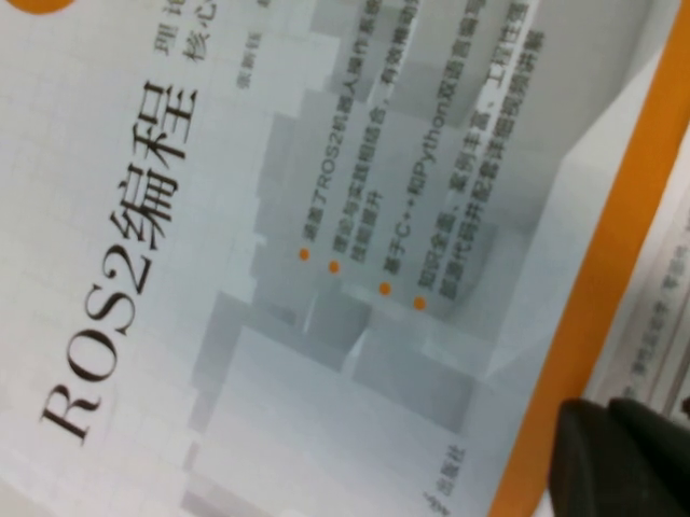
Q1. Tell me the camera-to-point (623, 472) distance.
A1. Approximately 89 mm.

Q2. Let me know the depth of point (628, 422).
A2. Approximately 104 mm.

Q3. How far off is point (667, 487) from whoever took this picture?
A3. Approximately 86 mm.

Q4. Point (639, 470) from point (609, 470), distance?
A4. Approximately 4 mm.

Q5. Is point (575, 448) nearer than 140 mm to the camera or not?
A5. Yes.

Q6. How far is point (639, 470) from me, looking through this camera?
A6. Approximately 90 mm.

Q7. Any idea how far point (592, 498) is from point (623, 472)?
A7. Approximately 7 mm.

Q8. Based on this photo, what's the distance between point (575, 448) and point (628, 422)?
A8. Approximately 9 mm.

